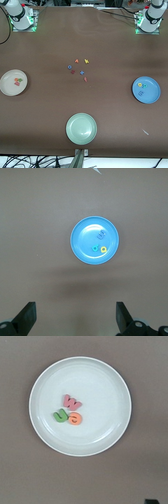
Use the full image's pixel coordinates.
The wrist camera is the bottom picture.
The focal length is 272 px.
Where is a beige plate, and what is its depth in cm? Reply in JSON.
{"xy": [102, 388], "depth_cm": 53.7}
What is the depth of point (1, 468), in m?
0.58
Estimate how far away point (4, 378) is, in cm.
54.0
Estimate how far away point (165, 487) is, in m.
0.58
